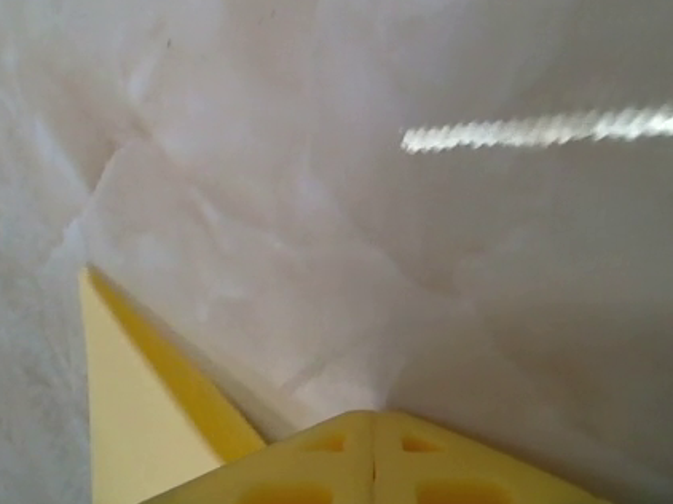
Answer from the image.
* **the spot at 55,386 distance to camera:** 7 inches
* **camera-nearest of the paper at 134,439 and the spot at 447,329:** The spot at 447,329
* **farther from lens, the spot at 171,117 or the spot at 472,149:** The spot at 171,117
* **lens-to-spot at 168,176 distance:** 4 inches
